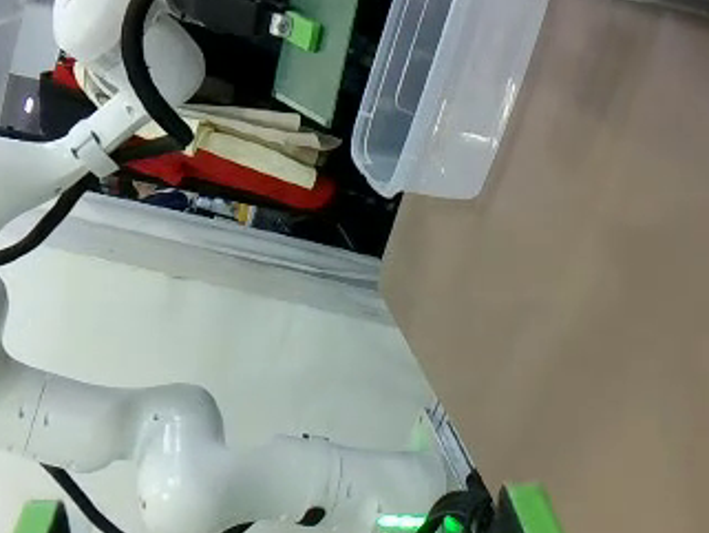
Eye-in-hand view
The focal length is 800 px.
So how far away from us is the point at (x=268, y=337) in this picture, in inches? approx. 80.8 inches
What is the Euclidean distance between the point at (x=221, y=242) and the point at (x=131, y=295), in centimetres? approx. 41.1 centimetres
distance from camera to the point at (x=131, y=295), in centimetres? approx. 196.1 centimetres
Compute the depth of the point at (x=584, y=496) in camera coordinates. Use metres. approx. 0.525 metres
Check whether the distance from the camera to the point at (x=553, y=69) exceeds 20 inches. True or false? true
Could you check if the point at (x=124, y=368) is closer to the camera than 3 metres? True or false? true
